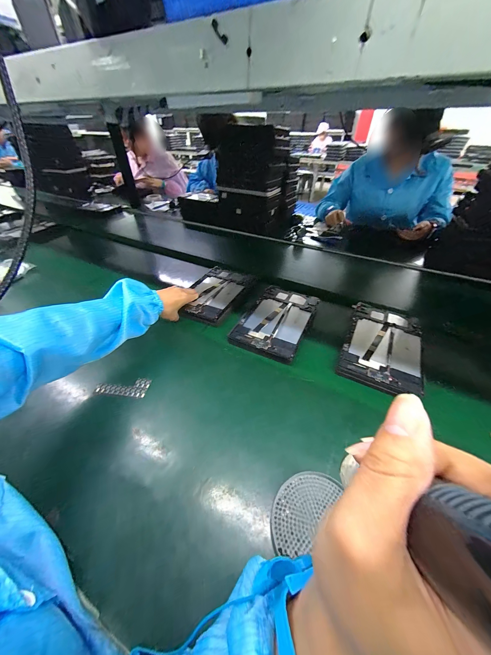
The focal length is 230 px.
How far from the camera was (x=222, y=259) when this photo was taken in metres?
0.976

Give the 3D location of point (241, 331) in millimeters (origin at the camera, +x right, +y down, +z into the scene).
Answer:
(-9, 10, 518)

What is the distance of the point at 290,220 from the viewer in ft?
3.710

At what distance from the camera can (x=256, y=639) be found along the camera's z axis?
0.418 ft

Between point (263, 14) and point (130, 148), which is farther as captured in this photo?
point (130, 148)

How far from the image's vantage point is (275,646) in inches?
5.18

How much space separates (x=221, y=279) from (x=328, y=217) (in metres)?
0.587

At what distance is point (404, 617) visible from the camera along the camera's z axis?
76mm

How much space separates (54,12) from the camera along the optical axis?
13.99 inches

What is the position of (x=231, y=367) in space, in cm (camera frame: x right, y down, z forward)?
(-2.9, 8.4, 48.5)

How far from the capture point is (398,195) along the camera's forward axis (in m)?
0.948

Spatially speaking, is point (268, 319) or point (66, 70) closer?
point (66, 70)

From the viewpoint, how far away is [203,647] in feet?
0.539

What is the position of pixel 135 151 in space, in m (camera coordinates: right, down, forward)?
(-0.676, -1.084, 1.412)

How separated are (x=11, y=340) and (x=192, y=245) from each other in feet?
2.624

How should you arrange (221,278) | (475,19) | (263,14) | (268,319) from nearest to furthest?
(475,19)
(263,14)
(268,319)
(221,278)

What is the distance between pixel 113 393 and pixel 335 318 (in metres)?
0.526

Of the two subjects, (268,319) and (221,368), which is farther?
(268,319)

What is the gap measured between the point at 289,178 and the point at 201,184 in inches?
25.53

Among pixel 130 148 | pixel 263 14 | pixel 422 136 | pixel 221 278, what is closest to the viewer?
pixel 263 14

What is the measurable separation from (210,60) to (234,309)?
422mm

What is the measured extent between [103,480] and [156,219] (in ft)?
3.730

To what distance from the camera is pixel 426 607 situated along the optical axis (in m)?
0.074
